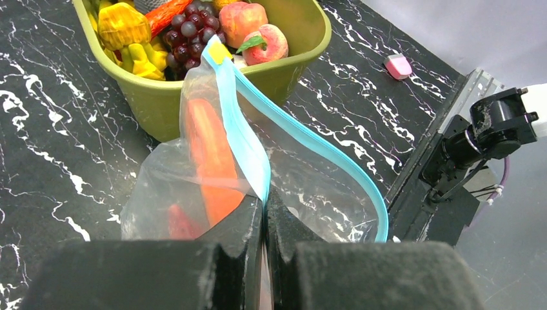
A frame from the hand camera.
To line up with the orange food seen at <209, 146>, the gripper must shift left.
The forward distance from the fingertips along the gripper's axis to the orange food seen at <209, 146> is 0.024 m.
